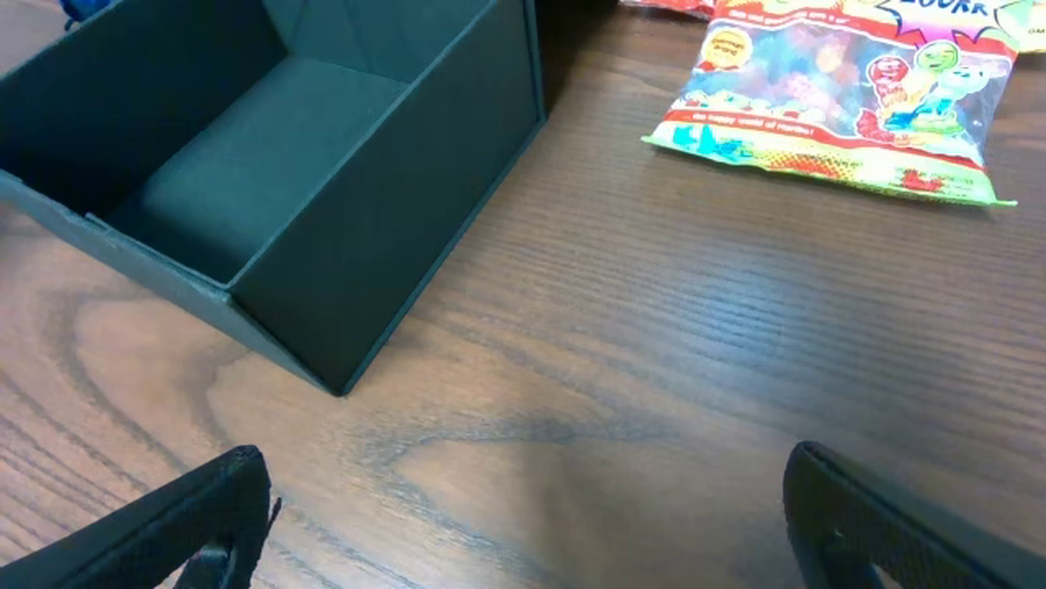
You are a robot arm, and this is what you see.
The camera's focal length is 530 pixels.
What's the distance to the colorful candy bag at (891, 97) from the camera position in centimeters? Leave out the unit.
23.8

